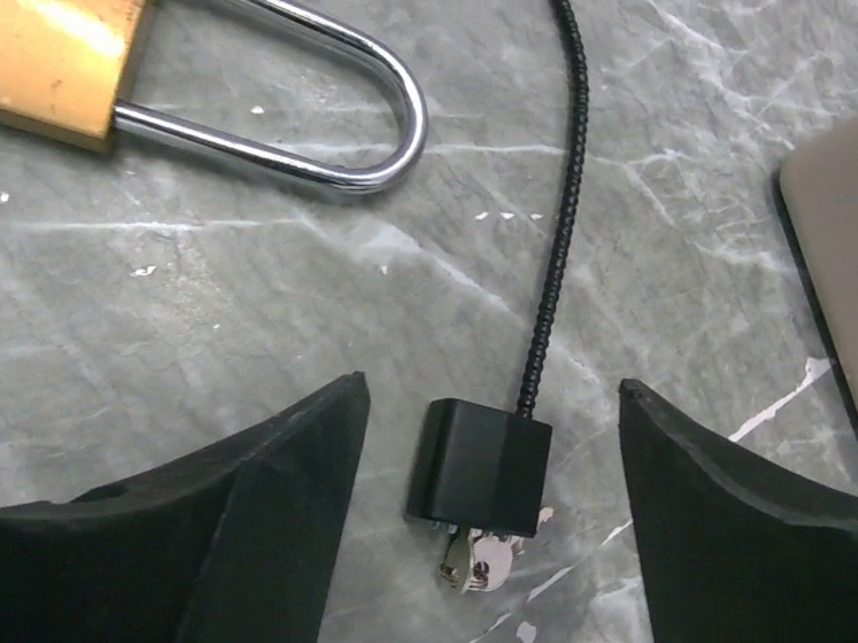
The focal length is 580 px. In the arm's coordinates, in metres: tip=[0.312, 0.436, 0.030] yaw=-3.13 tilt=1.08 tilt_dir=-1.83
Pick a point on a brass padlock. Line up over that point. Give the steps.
Brass padlock: at (32, 56)
Going straight down, the gripper lands at: (457, 393)
Gap right in the image ≈ -0.100 m
Gap up in the image ≈ 0.065 m
Image right, in the arm's axes = (cos(yaw), sin(yaw)) = (cos(-3.13), sin(-3.13)) = (-1.000, -0.012)
Image up, in the arm's axes = (-sin(yaw), cos(yaw)) = (0.012, -1.000)
Move = gap right × image right + gap up × image up = -0.100 × (-1.000, -0.012) + 0.065 × (0.012, -1.000) = (0.101, -0.064) m
Goal = tip + move = (0.312, 0.436) + (0.101, -0.064) = (0.413, 0.372) m
Distance to move = √(0.101² + (-0.064)²) = 0.120 m
Lined up before moving (within 0.02 m)? 0.120 ≥ 0.02, so no
